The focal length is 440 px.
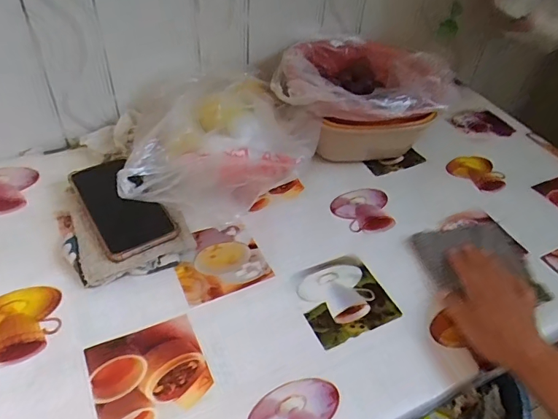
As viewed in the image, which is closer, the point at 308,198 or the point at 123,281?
the point at 123,281

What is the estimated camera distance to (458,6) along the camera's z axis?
726 mm

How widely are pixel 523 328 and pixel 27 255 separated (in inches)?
20.62

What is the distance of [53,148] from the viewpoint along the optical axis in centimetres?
63.0

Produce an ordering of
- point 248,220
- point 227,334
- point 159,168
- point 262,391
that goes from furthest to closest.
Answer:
point 248,220
point 159,168
point 227,334
point 262,391

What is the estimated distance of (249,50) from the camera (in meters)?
0.671

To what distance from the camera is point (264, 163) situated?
47.1cm

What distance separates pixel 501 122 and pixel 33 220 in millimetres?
752

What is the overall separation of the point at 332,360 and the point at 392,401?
0.066m

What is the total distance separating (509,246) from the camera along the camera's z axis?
558 mm

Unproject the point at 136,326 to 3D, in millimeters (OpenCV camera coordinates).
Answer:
(-141, 117, 443)

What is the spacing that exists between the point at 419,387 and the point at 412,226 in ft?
0.722

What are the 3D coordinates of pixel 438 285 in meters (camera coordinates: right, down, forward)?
(0.181, 0.085, 0.490)

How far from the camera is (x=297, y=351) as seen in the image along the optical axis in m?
0.434

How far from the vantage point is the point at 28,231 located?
522 millimetres

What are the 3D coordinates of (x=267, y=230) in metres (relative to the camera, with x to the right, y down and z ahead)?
(-0.014, 0.026, 0.550)

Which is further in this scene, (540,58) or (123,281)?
(540,58)

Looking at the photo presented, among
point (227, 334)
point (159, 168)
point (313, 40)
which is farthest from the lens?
point (313, 40)

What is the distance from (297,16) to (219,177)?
336 millimetres

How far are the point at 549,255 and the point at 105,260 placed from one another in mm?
548

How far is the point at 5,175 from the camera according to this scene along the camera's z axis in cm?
58.3

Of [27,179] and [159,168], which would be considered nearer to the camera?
[159,168]

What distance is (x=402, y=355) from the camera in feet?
1.441
